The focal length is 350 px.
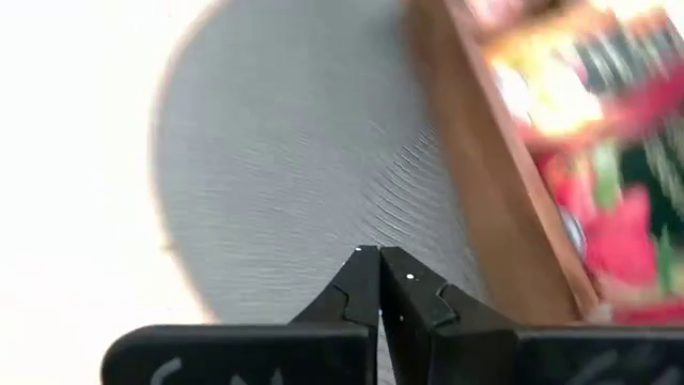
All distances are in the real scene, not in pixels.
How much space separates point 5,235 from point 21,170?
0.108 ft

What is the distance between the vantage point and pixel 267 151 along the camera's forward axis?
17.9 cm

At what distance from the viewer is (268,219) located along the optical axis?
160 mm

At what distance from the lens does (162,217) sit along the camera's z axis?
156 millimetres

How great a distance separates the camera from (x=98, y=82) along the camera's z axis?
0.190 metres

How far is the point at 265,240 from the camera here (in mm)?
155

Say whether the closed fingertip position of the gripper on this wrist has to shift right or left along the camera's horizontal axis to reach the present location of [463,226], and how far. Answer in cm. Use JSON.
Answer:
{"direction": "right", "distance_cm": 4.6}

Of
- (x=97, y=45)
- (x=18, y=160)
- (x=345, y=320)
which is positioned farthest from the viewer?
(x=97, y=45)

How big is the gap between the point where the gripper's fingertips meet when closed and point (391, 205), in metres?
0.064

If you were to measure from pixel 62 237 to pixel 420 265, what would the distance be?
0.151 metres

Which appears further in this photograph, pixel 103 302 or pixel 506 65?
pixel 506 65

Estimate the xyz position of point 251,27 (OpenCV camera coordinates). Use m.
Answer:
(-0.062, -0.108, 0.225)

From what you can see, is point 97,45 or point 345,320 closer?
point 345,320

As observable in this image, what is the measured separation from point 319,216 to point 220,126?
0.073 metres

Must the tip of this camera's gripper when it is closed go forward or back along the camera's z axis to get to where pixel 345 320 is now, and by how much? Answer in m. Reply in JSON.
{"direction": "back", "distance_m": 0.048}

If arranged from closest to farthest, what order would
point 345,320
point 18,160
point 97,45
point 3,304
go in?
point 345,320 → point 3,304 → point 18,160 → point 97,45

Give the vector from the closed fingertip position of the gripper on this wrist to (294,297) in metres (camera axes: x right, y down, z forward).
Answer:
(-0.032, 0.024, 0.035)

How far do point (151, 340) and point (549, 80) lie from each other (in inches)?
7.11

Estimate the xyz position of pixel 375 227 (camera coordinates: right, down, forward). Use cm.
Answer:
(1.3, 1.5, 16.4)

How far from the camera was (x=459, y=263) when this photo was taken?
0.527 feet

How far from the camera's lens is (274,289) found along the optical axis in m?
0.146

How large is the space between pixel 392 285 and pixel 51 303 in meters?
0.136

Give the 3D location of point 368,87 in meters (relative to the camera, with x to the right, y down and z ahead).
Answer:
(0.013, -0.064, 0.209)

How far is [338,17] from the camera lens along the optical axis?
0.786 ft

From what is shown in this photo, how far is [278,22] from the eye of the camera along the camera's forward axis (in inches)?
9.05

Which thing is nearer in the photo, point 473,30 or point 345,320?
point 345,320

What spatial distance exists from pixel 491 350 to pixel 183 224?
0.145 m
